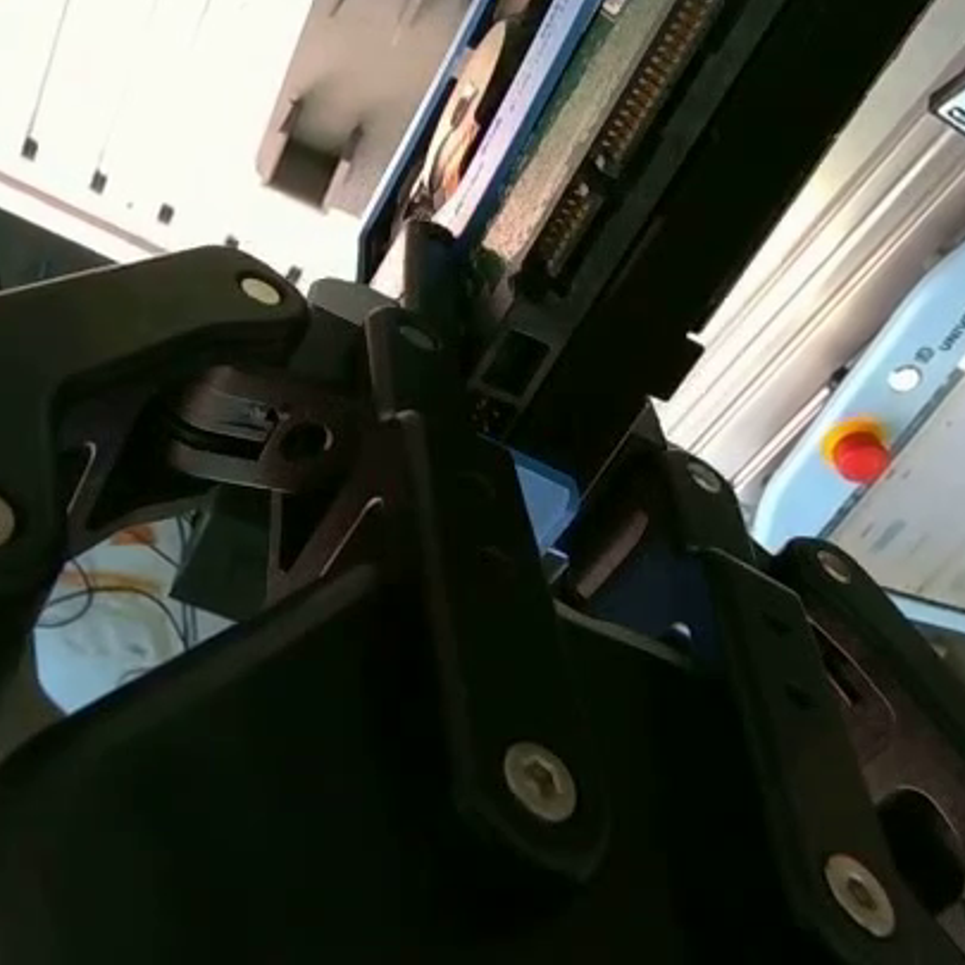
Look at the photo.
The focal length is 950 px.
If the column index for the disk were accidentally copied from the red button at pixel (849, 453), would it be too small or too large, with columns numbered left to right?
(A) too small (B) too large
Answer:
(B)
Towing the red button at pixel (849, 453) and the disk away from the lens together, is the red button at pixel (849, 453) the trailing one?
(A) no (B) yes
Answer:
(A)
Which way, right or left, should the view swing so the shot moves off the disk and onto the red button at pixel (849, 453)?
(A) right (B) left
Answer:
(A)
